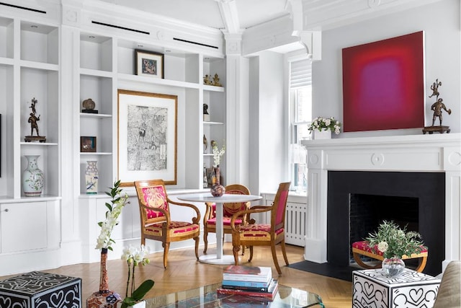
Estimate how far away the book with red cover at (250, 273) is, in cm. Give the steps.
Opposite edges: (223, 272), (272, 274)
Actual span ≈ 31.5 cm
Apparent span = √((272 - 223)² + (274 - 272)²) = 49 px
Focal length ≈ 460 px
Distance = focal length × actual span / apparent span = 460 × 31.5 / 49 = 295.7 cm
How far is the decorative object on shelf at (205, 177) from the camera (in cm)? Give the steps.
Opposite edges: (204, 163), (205, 188)
Actual span ≈ 36.6 cm
Apparent span = √((205 - 204)² + (188 - 163)²) = 25 px
Distance = focal length × actual span / apparent span = 460 × 36.6 / 25 = 673.4 cm
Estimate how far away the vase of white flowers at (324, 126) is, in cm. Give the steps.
Opposite edges: (307, 128), (341, 128)
Actual span ≈ 38.0 cm
Apparent span = 341 - 307 = 34 px
Distance = focal length × actual span / apparent span = 460 × 38.0 / 34 = 514.1 cm
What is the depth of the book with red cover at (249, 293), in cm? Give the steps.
Opposite edges: (217, 292), (278, 284)
Actual span ≈ 38.9 cm
Apparent span = √((278 - 217)² + (292 - 284)²) = 62 px
Distance = focal length × actual span / apparent span = 460 × 38.9 / 62 = 288.6 cm
